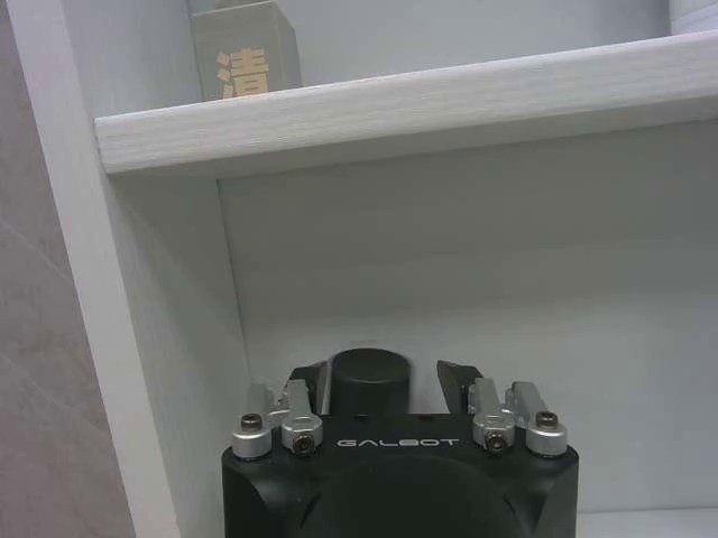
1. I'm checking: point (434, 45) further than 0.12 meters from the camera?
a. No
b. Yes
b.
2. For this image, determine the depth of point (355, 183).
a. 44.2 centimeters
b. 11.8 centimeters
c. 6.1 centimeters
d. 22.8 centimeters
d.
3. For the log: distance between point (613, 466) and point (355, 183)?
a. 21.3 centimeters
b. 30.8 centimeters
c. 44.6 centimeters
a.
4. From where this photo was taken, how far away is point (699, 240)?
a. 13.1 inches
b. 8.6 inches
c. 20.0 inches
b.
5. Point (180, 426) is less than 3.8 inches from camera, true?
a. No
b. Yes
a.
